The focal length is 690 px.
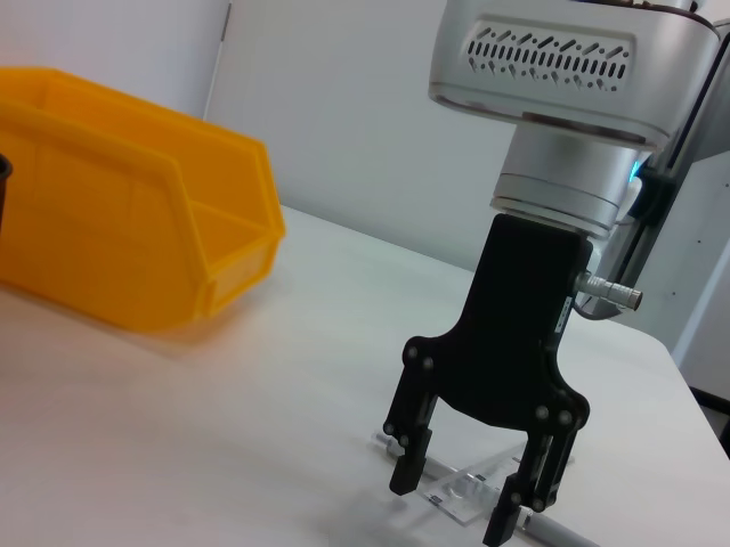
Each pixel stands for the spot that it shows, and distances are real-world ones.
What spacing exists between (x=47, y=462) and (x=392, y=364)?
0.26 m

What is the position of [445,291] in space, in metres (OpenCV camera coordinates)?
(0.092, 0.015, 0.721)

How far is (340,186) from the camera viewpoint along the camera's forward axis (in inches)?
33.91

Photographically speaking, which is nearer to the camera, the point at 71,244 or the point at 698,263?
the point at 71,244

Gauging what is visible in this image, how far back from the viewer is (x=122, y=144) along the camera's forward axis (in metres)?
0.40

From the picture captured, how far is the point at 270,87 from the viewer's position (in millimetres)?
849

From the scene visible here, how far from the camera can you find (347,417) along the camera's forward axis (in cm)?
42.8

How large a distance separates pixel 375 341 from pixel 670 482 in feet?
0.75

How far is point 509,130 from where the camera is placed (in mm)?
806

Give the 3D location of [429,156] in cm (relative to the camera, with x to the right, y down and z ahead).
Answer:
(8.6, -14.3, 83.1)

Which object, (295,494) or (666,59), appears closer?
(666,59)

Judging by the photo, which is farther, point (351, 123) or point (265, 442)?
point (351, 123)

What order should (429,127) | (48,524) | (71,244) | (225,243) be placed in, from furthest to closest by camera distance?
(429,127)
(225,243)
(71,244)
(48,524)

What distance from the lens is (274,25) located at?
830mm

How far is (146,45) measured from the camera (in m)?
0.69

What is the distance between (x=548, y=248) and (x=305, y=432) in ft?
0.61

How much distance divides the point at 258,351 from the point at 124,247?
0.372ft

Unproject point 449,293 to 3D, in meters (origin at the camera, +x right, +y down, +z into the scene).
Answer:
(0.096, 0.018, 0.717)

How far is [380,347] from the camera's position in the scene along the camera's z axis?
0.54 meters

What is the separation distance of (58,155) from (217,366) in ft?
0.52

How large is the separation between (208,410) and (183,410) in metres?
0.01

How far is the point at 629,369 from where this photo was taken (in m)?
0.66

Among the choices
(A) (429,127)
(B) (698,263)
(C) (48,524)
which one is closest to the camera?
(C) (48,524)
